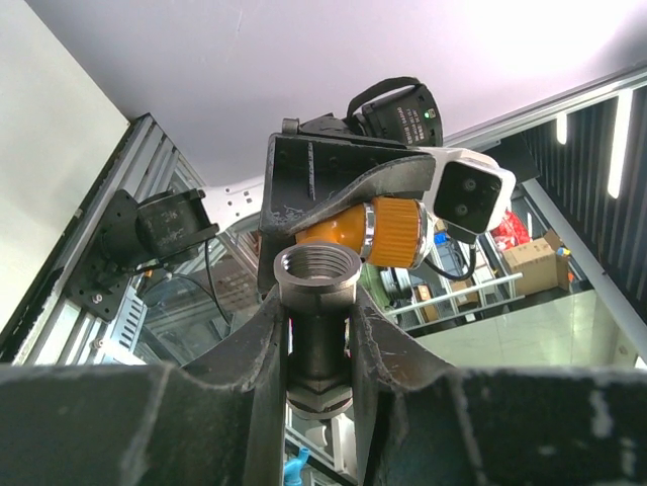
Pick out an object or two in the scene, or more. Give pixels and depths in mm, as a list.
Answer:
- grey fitting [316,304]: 111 mm

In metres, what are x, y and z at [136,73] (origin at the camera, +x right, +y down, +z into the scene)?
(-0.328, -0.295, 0.675)

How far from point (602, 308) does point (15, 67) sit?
4.956 metres

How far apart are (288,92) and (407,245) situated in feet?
1.969

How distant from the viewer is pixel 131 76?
0.677 metres

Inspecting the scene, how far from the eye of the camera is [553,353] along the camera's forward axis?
4185mm

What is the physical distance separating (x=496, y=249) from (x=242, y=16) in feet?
13.699

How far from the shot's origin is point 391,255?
0.202 metres

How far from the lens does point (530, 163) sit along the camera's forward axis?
0.870 meters

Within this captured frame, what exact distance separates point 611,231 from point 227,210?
4.347m

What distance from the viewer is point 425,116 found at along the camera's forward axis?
303 millimetres

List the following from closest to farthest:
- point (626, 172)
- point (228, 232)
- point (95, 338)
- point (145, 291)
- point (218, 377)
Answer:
point (218, 377)
point (95, 338)
point (145, 291)
point (228, 232)
point (626, 172)

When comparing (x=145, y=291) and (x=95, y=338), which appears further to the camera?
(x=145, y=291)

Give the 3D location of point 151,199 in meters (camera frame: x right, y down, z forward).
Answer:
(-0.212, -0.053, 0.474)

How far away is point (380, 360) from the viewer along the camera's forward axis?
0.258ft

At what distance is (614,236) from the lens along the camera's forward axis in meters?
3.757

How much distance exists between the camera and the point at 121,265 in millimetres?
513

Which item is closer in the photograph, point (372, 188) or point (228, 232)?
point (372, 188)
